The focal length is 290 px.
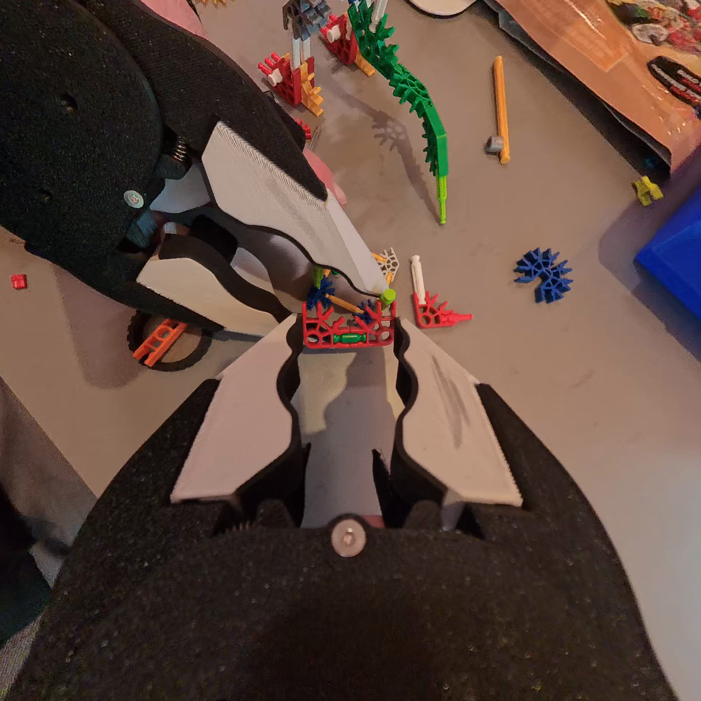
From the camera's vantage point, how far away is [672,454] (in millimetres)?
191

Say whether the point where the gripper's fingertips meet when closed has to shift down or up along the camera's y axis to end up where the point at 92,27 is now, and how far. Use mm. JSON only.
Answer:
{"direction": "up", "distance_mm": 64}

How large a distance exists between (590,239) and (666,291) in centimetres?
6.5

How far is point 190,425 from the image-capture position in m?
0.077

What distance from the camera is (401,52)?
0.221 m

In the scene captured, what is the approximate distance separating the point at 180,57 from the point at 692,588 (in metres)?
0.352

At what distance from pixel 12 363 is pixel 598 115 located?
0.431 meters

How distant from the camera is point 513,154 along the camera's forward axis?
216mm

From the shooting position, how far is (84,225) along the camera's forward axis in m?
0.102

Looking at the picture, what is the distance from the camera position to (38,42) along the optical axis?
7.2 centimetres

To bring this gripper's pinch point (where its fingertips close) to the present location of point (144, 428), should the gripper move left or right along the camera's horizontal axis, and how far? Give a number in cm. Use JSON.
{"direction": "left", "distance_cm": 11.7}

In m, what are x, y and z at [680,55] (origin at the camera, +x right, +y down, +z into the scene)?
(0.256, -0.229, 0.228)

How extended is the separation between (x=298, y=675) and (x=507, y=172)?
0.895ft

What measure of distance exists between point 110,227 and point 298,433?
100mm

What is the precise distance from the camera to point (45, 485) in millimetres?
230

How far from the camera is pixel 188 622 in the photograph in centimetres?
4.2

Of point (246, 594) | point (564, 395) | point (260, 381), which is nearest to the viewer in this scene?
point (246, 594)

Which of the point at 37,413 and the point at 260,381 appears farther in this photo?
the point at 37,413

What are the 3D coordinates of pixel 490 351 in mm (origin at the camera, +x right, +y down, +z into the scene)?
(91, 0, 192)

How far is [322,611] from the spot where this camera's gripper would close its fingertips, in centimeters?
12.2

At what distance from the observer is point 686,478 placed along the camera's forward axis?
189mm

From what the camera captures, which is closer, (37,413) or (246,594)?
(246,594)

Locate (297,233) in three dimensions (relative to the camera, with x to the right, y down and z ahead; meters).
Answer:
(-0.021, -0.047, 0.118)

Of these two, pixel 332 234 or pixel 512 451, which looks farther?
pixel 332 234

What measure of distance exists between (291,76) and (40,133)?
0.546ft

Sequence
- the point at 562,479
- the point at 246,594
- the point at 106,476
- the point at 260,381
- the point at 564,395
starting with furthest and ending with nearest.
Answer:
the point at 564,395
the point at 106,476
the point at 260,381
the point at 562,479
the point at 246,594

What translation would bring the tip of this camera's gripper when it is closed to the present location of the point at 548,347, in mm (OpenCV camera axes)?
(131, 13, 43)
